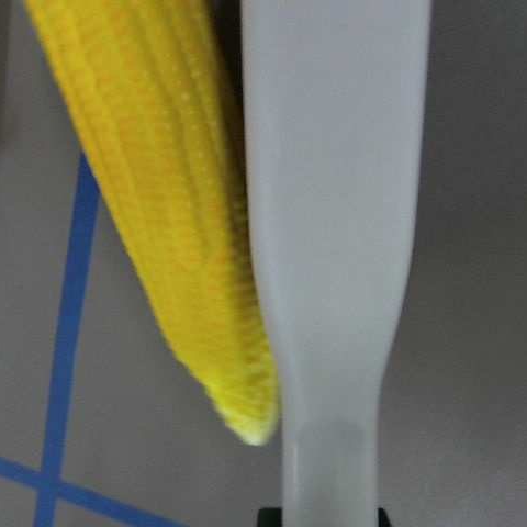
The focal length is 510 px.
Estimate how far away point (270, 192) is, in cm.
10.5
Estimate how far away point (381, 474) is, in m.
0.20
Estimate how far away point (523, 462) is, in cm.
18.4
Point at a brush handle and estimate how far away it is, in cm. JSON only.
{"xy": [335, 68], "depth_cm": 9.9}
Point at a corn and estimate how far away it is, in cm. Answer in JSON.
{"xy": [139, 71], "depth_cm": 13.5}
